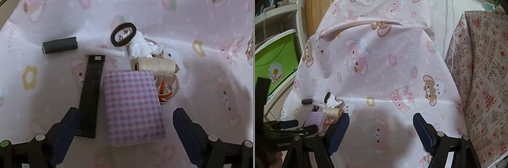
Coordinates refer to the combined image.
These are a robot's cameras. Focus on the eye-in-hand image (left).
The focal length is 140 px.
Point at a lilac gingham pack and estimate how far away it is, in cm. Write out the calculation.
Position in the image: (133, 112)
Opposite edges: (105, 109), (160, 104)
Size in the image = sqrt((160 - 105)**2 + (109 - 104)**2) = 55 px
True size ~ 5.1 cm
Depth = focal length * true size / size in the image = 140 * 5.1 / 55 = 13.0 cm
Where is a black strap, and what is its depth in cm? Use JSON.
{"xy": [91, 95], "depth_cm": 14.8}
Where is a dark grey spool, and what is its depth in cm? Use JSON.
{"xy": [60, 45], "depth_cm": 16.8}
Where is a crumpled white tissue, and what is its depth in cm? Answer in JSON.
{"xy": [141, 47], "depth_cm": 17.6}
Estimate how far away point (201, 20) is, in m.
0.18
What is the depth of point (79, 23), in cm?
17.7
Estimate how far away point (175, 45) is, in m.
0.21
